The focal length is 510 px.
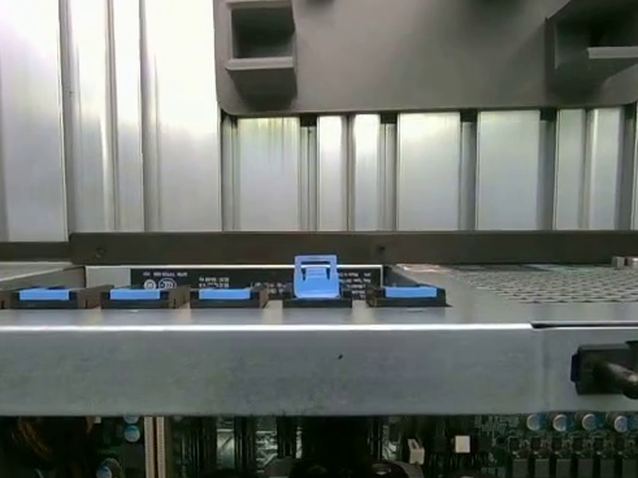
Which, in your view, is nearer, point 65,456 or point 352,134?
point 65,456

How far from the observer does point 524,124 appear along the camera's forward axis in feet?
0.86

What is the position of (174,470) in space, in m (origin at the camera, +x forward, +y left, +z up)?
(0.238, 0.070, -0.112)

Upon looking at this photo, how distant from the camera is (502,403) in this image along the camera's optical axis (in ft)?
0.30

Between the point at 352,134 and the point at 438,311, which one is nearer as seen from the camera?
the point at 438,311

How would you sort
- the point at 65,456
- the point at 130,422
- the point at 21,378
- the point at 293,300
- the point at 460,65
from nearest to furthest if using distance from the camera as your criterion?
the point at 21,378
the point at 293,300
the point at 65,456
the point at 130,422
the point at 460,65

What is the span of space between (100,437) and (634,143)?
0.30 m

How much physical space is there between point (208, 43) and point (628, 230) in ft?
0.75

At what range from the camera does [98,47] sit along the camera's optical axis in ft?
0.85

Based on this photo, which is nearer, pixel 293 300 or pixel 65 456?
pixel 293 300

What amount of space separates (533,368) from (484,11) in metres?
0.21

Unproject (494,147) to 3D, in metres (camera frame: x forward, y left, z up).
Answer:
(0.261, -0.088, 0.045)

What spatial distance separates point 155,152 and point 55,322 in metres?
0.18

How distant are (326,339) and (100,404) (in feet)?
0.14

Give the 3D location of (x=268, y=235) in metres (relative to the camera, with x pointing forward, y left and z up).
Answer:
(0.247, 0.024, 0.001)

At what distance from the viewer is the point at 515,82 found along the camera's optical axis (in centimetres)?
25.6

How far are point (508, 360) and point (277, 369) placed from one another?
0.136 ft

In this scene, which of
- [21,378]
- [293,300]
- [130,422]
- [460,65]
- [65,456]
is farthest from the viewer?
[460,65]

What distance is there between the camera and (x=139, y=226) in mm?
258

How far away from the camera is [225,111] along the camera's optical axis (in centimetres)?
25.7

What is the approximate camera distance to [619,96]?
256 mm

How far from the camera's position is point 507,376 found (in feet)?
0.30

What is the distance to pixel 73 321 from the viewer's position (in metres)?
0.10
